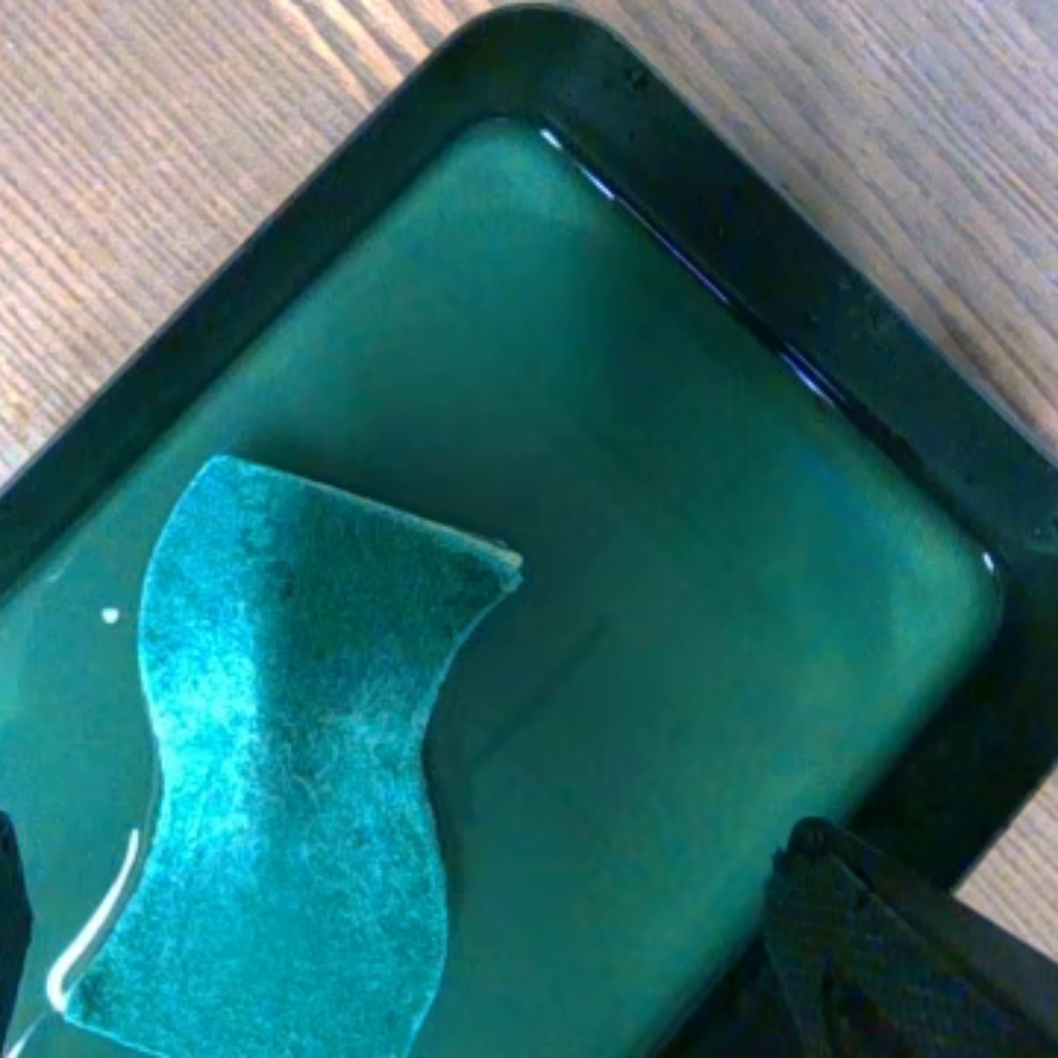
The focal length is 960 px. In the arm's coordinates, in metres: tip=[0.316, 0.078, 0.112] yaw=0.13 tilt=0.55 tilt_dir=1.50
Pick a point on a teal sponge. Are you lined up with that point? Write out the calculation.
Teal sponge: pixel (292, 733)
Where the gripper would land: (334, 733)
Offset right in the image ≈ -0.009 m
Offset up in the image ≈ 0.001 m
Image right, in the arm's axes = (cos(yaw), sin(yaw)) = (cos(0.13), sin(0.13)) = (0.992, 0.130)
Image up, in the arm's axes = (-sin(yaw), cos(yaw)) = (-0.130, 0.992)
Move = offset right × image right + offset up × image up = -0.009 × (0.992, 0.130) + 0.001 × (-0.130, 0.992) = (-0.009, 0.000) m
New position = tip + move = (0.316, 0.078) + (-0.009, 0.000) = (0.307, 0.078) m
Distance to move = √((-0.009)² + 0.000²) = 0.009 m
Lined up (within 0.02 m)? 0.009 < 0.02, so yes
